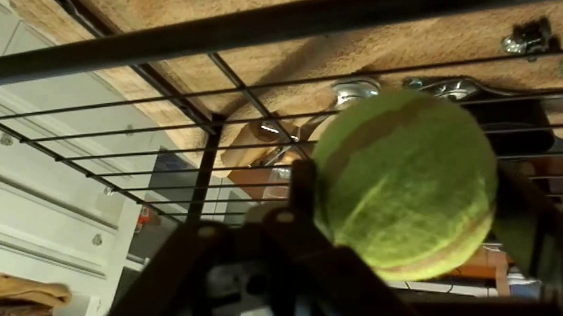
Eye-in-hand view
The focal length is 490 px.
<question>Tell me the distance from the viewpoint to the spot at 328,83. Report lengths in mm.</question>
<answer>462 millimeters</answer>
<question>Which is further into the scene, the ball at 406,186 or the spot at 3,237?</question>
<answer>the spot at 3,237</answer>
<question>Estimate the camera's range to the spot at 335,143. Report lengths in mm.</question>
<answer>155 millimeters</answer>
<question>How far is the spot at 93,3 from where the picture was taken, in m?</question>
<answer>0.401 meters</answer>
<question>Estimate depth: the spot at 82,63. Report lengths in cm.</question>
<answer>23.4 centimeters</answer>
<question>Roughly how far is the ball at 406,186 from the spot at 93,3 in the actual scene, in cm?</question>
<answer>34.6 centimeters</answer>
